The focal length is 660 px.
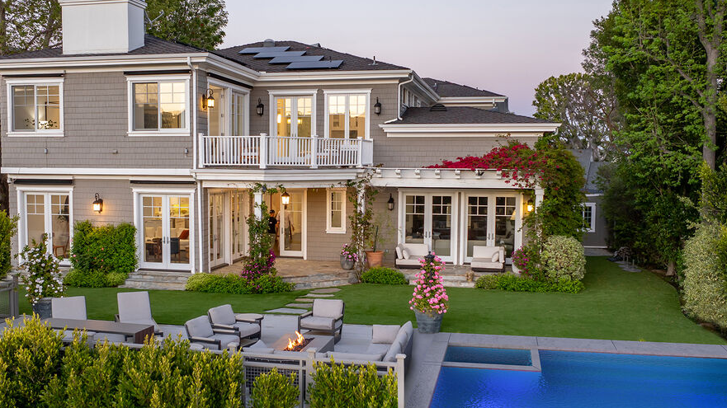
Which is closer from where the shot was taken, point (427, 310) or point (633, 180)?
point (427, 310)

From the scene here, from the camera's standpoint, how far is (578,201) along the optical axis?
60.0ft

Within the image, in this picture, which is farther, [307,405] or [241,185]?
[241,185]

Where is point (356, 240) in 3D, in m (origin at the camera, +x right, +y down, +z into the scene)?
(-0.20, 1.03, 18.57)

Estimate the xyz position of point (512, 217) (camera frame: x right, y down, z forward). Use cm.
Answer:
(436, 40, 1968)

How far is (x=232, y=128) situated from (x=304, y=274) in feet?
16.0

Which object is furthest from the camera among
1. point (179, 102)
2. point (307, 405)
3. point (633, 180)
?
point (633, 180)

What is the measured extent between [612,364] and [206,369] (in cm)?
679

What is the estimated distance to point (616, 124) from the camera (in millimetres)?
40323

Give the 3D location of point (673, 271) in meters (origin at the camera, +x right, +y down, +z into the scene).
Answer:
(9.50, 2.10, 20.76)

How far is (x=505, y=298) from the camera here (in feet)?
52.9

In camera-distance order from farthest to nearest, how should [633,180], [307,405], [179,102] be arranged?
[633,180] → [179,102] → [307,405]

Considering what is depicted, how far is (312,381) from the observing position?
7.51 metres

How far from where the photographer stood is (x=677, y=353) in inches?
429

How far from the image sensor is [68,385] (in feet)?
23.0

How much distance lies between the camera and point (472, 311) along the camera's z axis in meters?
14.6

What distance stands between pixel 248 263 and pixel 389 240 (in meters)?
5.12

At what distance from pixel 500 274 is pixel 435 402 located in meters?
9.99

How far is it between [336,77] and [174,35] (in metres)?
15.4

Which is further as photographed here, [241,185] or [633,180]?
[633,180]

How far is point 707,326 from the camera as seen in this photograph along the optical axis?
14089 mm

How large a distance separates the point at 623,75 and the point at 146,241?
50.9 ft

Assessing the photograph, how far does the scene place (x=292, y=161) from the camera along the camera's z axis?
58.5 ft
